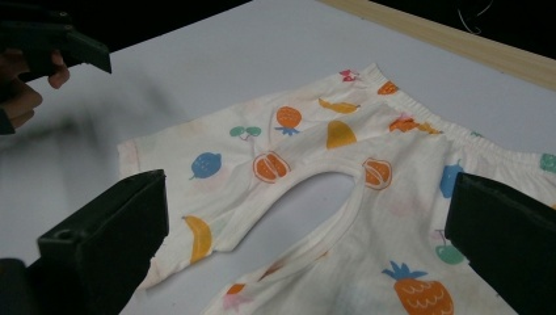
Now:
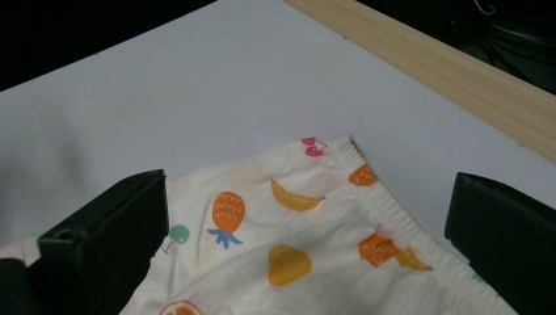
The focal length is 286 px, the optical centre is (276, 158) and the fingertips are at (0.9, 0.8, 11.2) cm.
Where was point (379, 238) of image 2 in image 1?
[404, 119]
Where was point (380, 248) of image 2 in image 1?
[406, 124]
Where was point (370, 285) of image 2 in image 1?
[401, 141]
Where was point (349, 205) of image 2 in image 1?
[380, 104]
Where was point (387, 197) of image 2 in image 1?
[407, 97]
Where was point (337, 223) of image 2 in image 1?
[372, 114]
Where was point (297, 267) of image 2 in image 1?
[345, 140]
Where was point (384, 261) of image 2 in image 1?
[409, 129]
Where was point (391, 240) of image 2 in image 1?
[413, 120]
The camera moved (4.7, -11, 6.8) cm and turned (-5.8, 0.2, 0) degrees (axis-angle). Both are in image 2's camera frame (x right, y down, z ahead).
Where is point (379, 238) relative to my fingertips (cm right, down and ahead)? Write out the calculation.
Same point in image 1: (404, 119)
Lens distortion: small
Without the rotation = (404, 119) rotated by (5.8, -0.2, 0) degrees = (405, 89)
Disparity in y = 89 − 238 = -149 px
Pixels from centre = 89 − 158 = -69 px
Depth = (focal length × move down − pixels from centre × move ahead) ÷ disparity = (286 × (-11) − (-69) × 6.8) ÷ (-149) = (-3146 − (-469.2)) ÷ (-149) = -2676.8 ÷ (-149) = 18.0 cm
Right of the camera = (x − centre x) × depth ÷ focal length = (379 − 276) × 18.0 ÷ 286 = 6.5 cm
Down from the camera = (y − centre y) × depth ÷ focal length = (238 − 158) × 18.0 ÷ 286 = 5.0 cm
Offset = (right, down, depth) − fingertips = (6.5, 5.0, 18.0) − (0.9, 0.8, 11.2) = (5.6, 4.2, 6.8) cm
Is that point where the fingertips would close? no
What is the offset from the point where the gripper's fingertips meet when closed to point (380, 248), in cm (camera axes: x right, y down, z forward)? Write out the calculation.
Same point in image 1: (406, 124)
Lens distortion: small
Without the rotation = (406, 124) rotated by (5.8, -0.2, 0) degrees = (407, 94)
Disparity in y = 94 − 248 = -154 px
Pixels from centre = 94 − 158 = -64 px
Depth = (focal length × move down − pixels from centre × move ahead) ÷ disparity = (286 × (-11) − (-64) × 6.8) ÷ (-154) = (-3146 − (-435.2)) ÷ (-154) = -2710.8 ÷ (-154) = 17.6 cm
Right of the camera = (x − centre x) × depth ÷ focal length = (380 − 276) × 17.6 ÷ 286 = 6.4 cm
Down from the camera = (y − centre y) × depth ÷ focal length = (248 − 158) × 17.6 ÷ 286 = 5.5 cm
Offset = (right, down, depth) − fingertips = (6.4, 5.5, 17.6) − (0.9, 0.8, 11.2) = (5.5, 4.7, 6.4) cm
Is that point where the fingertips would close? no
